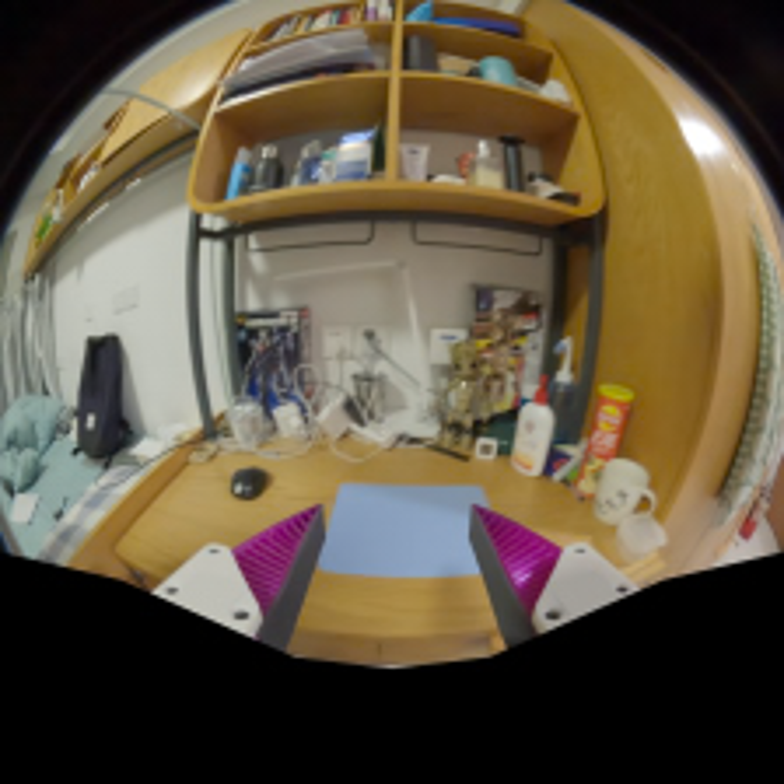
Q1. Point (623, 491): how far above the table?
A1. 3.0 in

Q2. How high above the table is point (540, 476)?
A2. 0.0 in

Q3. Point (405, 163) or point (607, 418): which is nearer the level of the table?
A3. Point (607, 418)

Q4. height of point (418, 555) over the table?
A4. 0.0 in

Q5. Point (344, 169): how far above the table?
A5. 23.0 in

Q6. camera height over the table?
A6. 13.9 in

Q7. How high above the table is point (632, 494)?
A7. 2.9 in

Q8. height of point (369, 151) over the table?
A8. 24.5 in

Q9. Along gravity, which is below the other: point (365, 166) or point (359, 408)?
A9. Point (359, 408)

